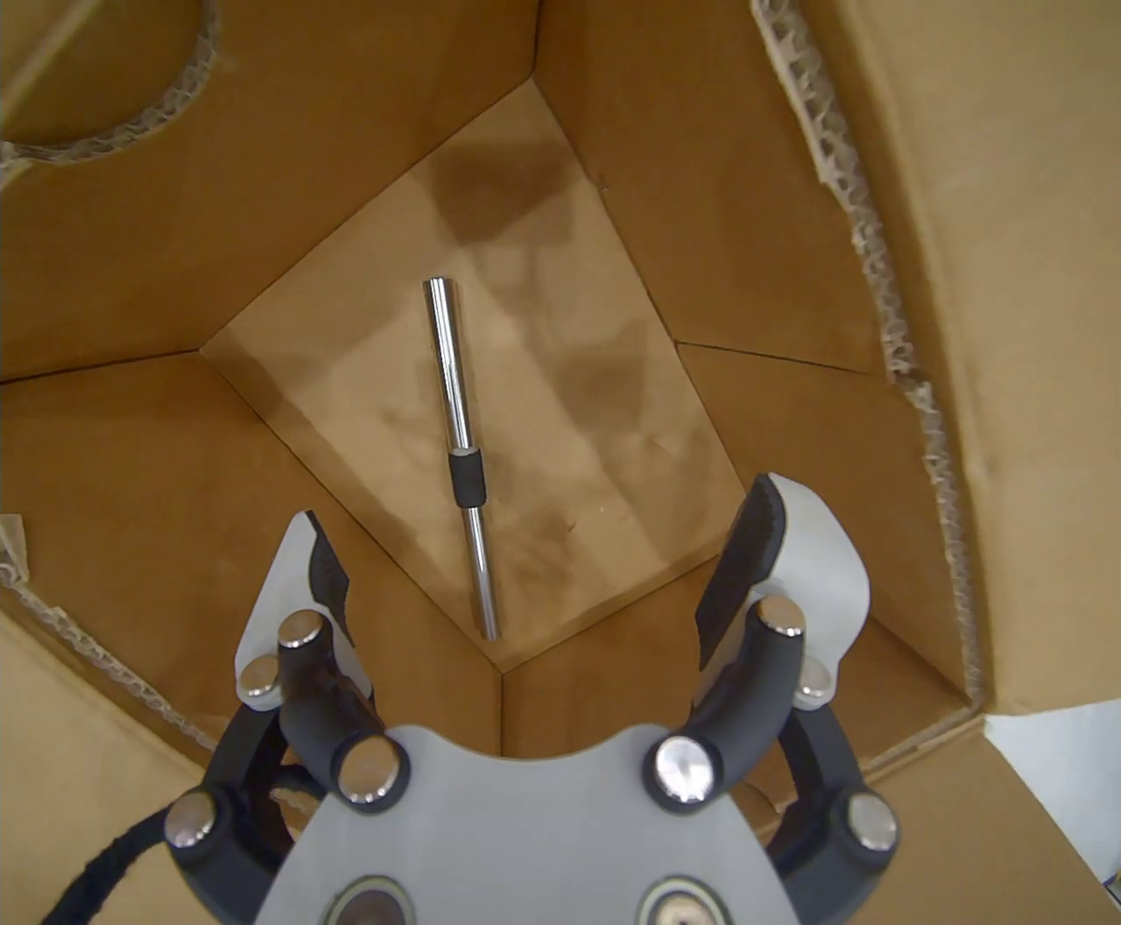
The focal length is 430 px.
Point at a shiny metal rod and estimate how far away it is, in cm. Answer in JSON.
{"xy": [461, 437], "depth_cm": 24.0}
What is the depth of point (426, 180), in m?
0.20
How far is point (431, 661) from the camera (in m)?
0.26
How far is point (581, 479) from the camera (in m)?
0.27
